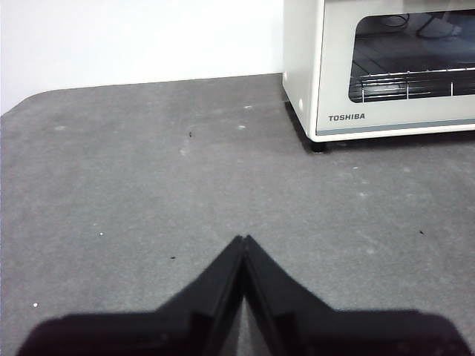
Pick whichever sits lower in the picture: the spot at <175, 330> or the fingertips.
In the picture, the spot at <175, 330> appears lower than the fingertips.
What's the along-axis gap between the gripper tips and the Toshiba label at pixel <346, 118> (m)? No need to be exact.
About 0.28 metres.
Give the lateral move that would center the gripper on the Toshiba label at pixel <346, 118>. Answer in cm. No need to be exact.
My estimate is 12 centimetres to the right.
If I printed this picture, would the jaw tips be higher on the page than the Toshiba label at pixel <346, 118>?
No.
